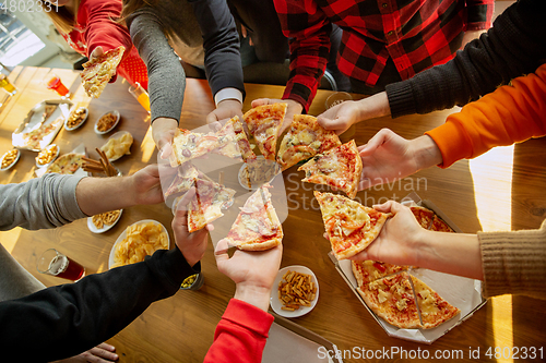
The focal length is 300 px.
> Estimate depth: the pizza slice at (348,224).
Around 640 millimeters.
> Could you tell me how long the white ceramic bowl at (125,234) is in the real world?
I'd say 153 millimeters.
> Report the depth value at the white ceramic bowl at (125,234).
Estimated at 741 millimeters.
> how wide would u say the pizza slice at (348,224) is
Maybe 115 millimeters.
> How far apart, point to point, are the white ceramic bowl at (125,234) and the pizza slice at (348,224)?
~534 millimeters
